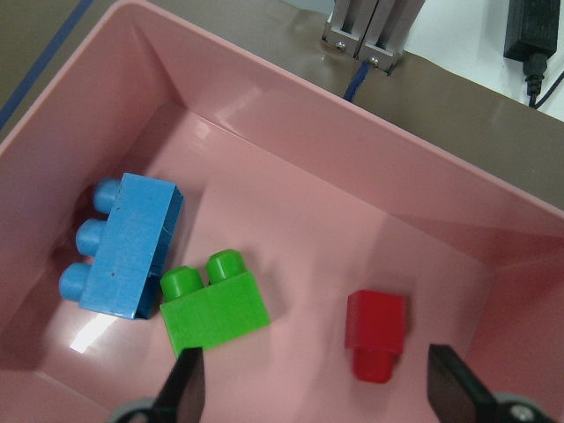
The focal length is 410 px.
Measured from the camera, the red block is 27.8 centimetres away.
Side to side, the width of the red block is about 4.0 centimetres.
The longest side of the red block is approximately 6.0 centimetres.
